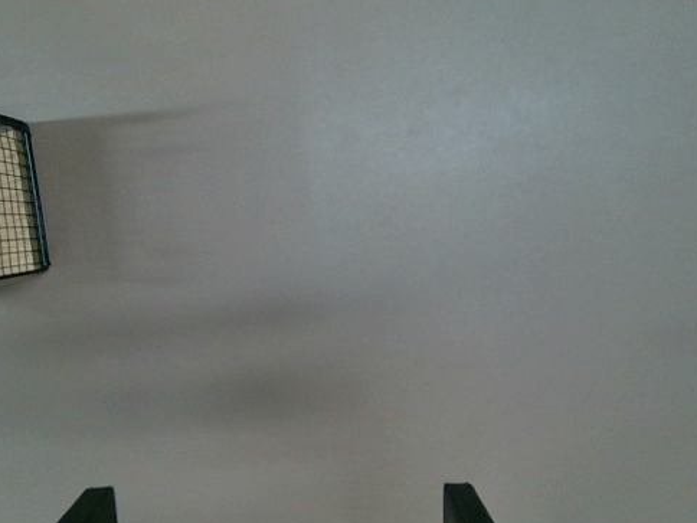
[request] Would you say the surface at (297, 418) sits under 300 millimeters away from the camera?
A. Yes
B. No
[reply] B
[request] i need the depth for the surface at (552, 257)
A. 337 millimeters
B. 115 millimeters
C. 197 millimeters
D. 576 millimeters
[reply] D
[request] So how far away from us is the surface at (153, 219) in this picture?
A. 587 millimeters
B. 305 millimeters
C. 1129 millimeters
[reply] A
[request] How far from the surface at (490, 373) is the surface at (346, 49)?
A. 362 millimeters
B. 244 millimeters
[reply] A
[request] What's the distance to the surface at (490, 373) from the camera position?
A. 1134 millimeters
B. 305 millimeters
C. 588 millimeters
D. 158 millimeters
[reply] C
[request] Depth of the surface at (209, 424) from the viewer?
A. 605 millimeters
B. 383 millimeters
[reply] A
